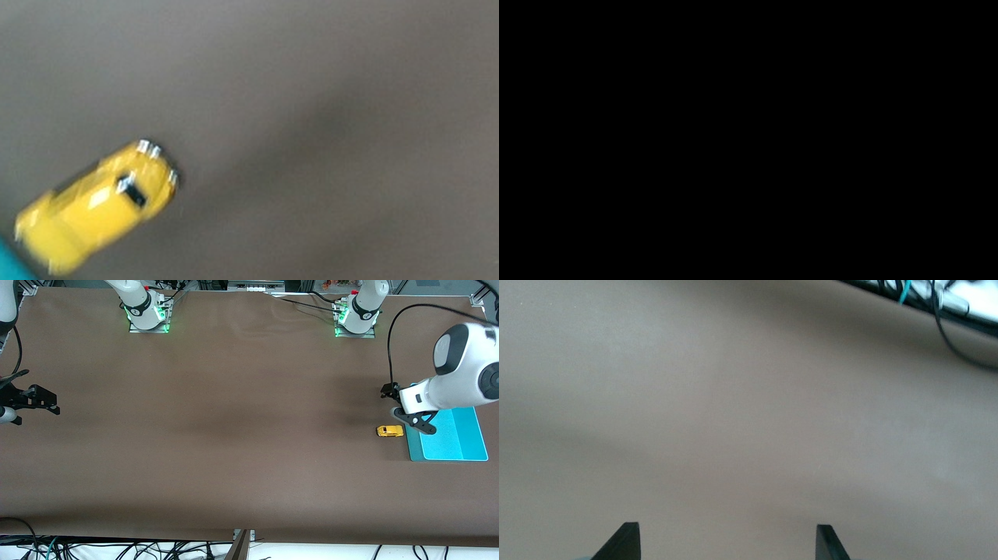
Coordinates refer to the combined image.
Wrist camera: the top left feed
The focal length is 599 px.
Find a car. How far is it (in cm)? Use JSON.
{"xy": [96, 203], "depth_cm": 36.9}
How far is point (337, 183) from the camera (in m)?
0.424
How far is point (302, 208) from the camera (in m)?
0.427
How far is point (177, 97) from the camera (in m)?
0.388
